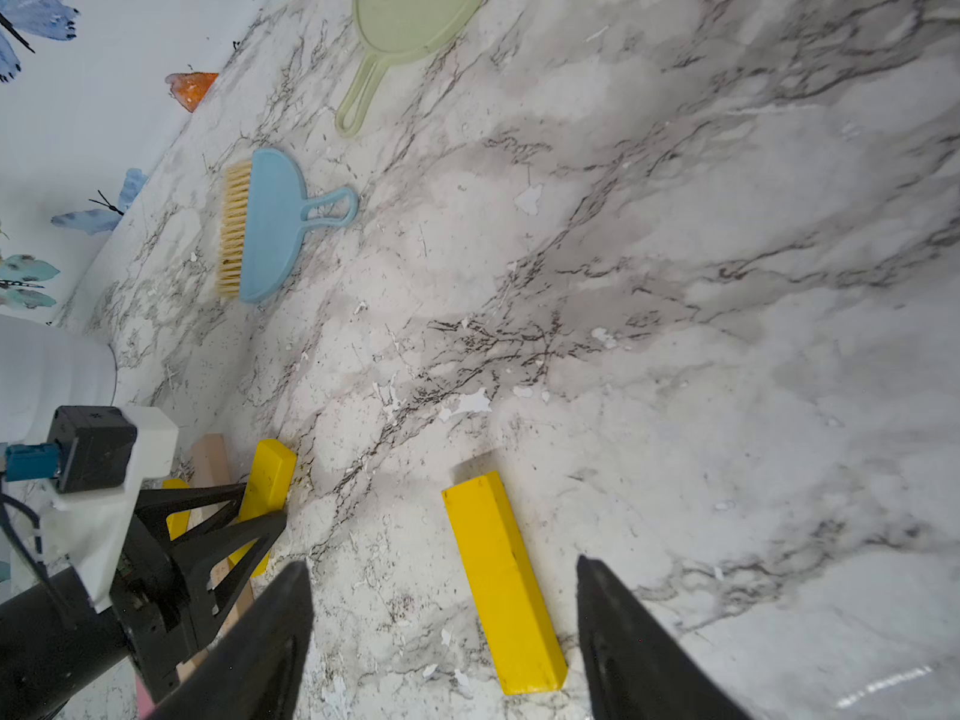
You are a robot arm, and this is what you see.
(1) is the yellow block at x=503, y=583 on the gripper's right side
A: No B: Yes
Solution: B
(2) I need the approach-axis distance from the fingertips to the yellow block at x=503, y=583.
A: 6.6 cm B: 3.6 cm
Solution: A
